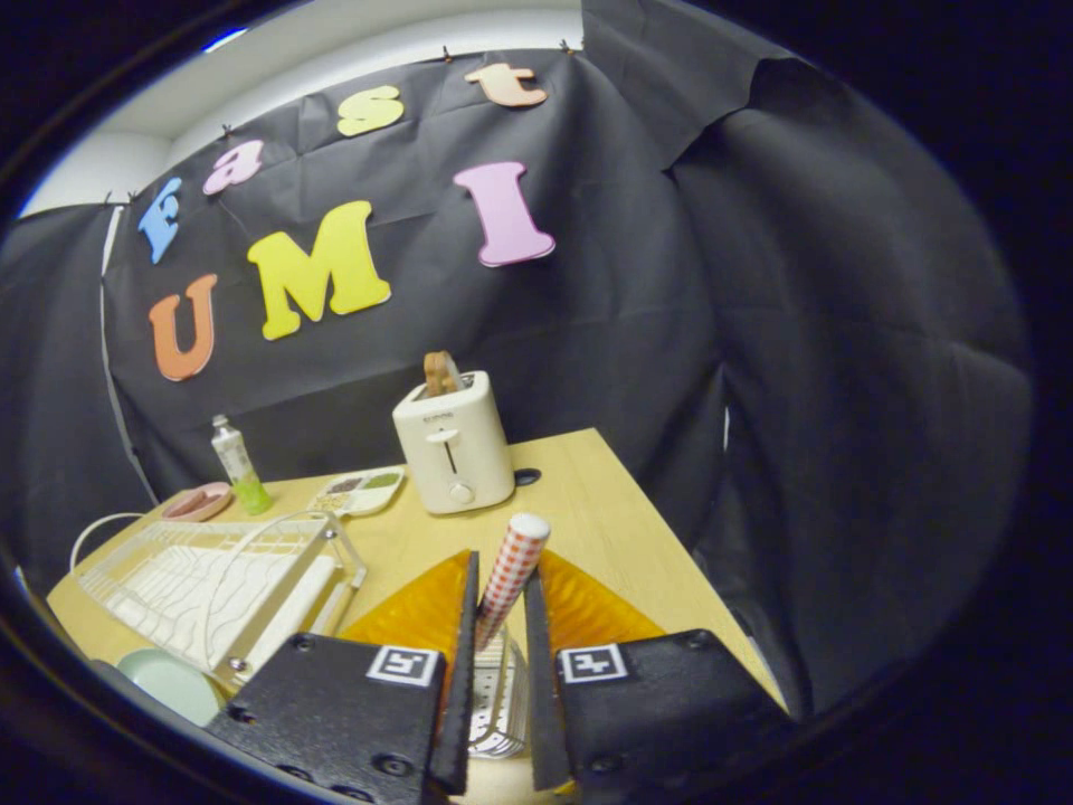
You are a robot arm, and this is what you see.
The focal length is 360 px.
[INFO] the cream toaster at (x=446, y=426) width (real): 12 cm
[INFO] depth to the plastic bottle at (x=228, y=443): 49 cm
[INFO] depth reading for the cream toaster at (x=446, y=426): 41 cm
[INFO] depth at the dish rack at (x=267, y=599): 18 cm
